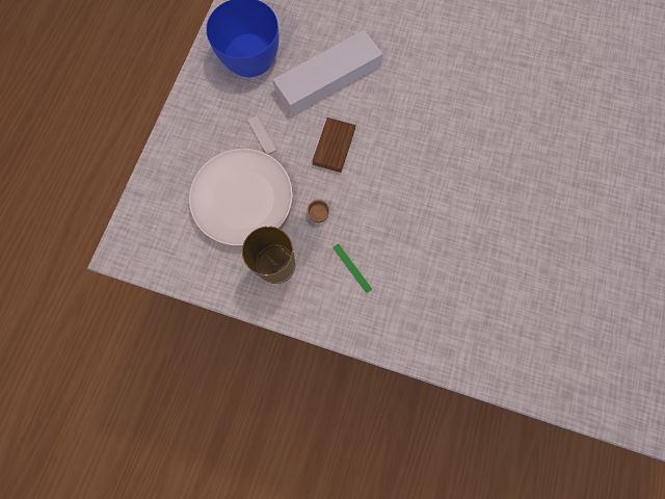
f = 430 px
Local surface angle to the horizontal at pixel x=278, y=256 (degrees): 0
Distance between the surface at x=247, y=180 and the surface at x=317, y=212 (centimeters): 11
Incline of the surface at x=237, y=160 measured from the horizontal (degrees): 28
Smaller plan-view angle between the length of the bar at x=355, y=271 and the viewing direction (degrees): 35
